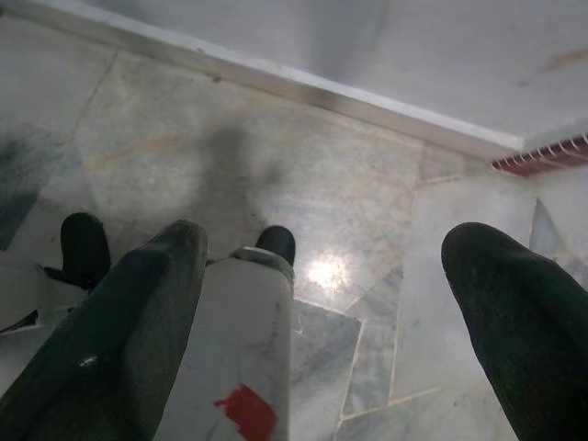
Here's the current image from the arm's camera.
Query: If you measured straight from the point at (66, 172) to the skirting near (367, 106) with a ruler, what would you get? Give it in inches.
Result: 19.9 inches
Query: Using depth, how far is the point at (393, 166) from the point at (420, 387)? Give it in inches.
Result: 14.6 inches
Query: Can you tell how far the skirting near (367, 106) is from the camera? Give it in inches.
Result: 21.7 inches
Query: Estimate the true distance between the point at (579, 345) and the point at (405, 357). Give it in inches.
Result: 24.3 inches
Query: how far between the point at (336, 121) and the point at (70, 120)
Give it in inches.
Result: 17.7 inches
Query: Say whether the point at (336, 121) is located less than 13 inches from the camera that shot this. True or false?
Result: False
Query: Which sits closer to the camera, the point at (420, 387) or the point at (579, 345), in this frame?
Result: The point at (579, 345)
